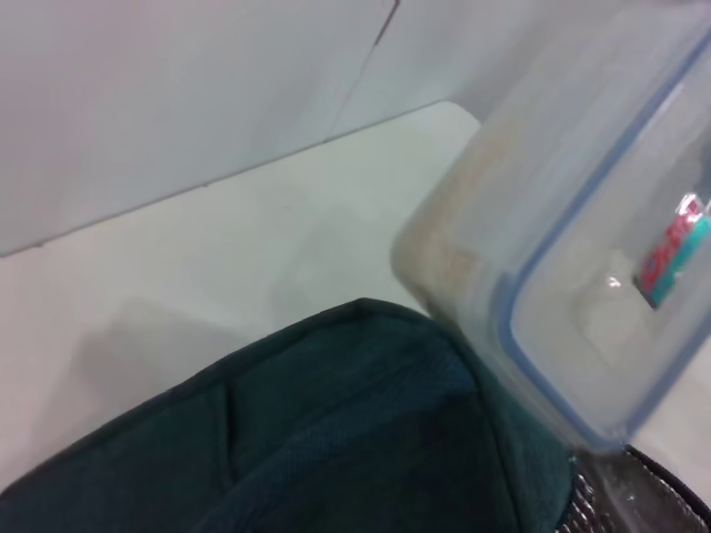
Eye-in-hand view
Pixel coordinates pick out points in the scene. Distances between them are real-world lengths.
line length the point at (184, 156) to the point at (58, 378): 17.2 centimetres
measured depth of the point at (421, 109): 74.5 centimetres
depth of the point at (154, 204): 48.7 centimetres
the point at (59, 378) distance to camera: 37.7 centimetres
